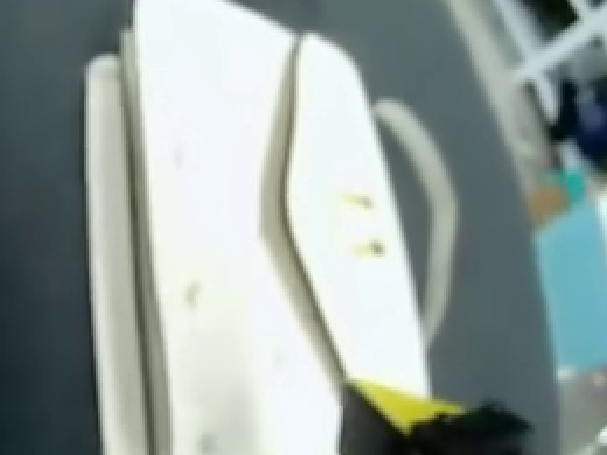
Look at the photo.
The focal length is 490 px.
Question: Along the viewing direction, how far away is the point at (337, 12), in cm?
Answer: Approx. 36.4 centimetres

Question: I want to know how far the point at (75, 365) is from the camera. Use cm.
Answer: Approx. 16.9 centimetres

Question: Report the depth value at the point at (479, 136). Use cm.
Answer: Approx. 43.8 centimetres

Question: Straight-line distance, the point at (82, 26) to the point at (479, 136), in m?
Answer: Approx. 0.353 metres

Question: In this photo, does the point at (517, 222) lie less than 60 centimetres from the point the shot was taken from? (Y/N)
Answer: Y

